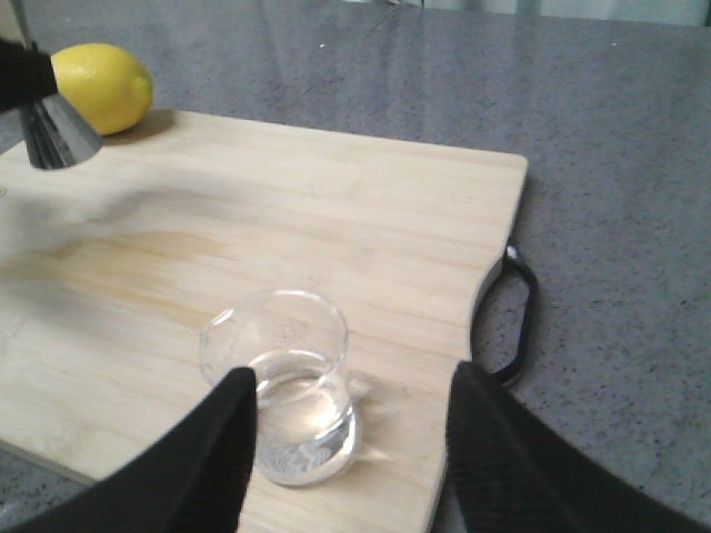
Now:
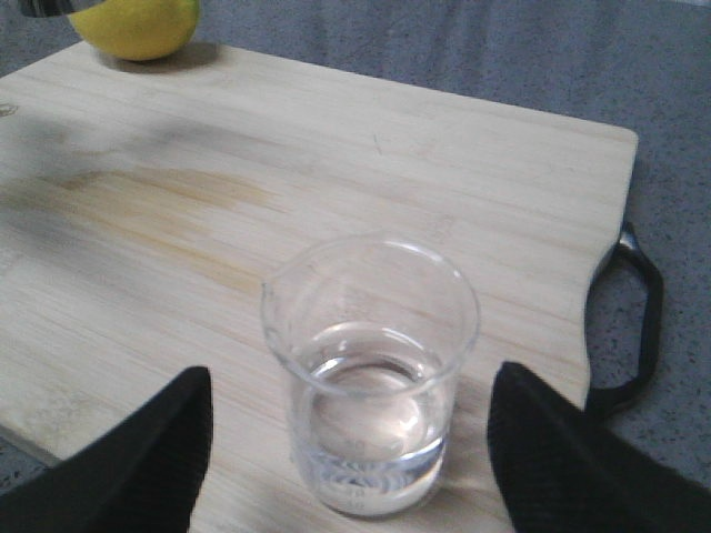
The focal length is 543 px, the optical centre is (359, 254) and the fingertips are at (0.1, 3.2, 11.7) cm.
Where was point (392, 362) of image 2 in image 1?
[311, 372]
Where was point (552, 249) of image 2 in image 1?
[450, 268]
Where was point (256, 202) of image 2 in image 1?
[212, 253]
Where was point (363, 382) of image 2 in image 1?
[290, 390]
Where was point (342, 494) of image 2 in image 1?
[281, 471]
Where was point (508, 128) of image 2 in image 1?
[420, 165]
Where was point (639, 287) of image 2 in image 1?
[524, 290]
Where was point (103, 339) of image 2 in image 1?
[98, 379]
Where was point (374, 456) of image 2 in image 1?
[300, 440]
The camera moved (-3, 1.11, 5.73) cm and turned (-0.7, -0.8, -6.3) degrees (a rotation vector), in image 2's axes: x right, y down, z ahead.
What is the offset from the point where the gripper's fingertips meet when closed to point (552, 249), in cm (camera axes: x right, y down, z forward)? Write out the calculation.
In image 1: (450, 268)
Lens distortion: small
With the camera's turn undone = (450, 268) rotated by (0.7, 0.8, 6.3) degrees = (456, 272)
Disparity in x = 456 - 552 = -96 px
Pixels from centre = 456 - 359 = 97 px
Depth = (focal length * move right - pixels from centre * move ahead) / disparity = (543 * (-3) - 97 * 5.73) / (-96) = (-1629 - 555.81) / (-96) = -2184.81 / (-96) = 22.8 cm
Right of the camera = (x - centre x) * depth / focal length = (552 - 359) * 22.8 / 543 = 8.1 cm
Down from the camera = (y - centre y) * depth / focal length = (249 - 254) * 22.8 / 543 = -0.2 cm
From the fingertips = (right, down, depth) - fingertips = (8.1, -0.2, 22.8) - (0.1, 3.2, 11.7) = (8.0, -3.4, 11.1) cm
Is that point where the fingertips would close? no
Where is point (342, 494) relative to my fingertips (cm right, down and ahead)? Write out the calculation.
In image 1: (281, 471)
Lens distortion: small
With the camera's turn undone = (281, 471) rotated by (0.7, 0.8, 6.3) degrees = (266, 454)
Disparity in x = 266 - 342 = -76 px
Pixels from centre = 266 - 359 = -93 px
Depth = (focal length * move right - pixels from centre * move ahead) / disparity = (543 * (-3) - (-93) * 5.73) / (-76) = (-1629 - (-532.89)) / (-76) = -1096.11 / (-76) = 14.4 cm
Right of the camera = (x - centre x) * depth / focal length = (342 - 359) * 14.4 / 543 = -0.5 cm
Down from the camera = (y - centre y) * depth / focal length = (494 - 254) * 14.4 / 543 = 6.4 cm
From the fingertips = (right, down, depth) - fingertips = (-0.5, 6.4, 14.4) - (0.1, 3.2, 11.7) = (-0.6, 3.2, 2.7) cm
Is that point where the fingertips would close? no
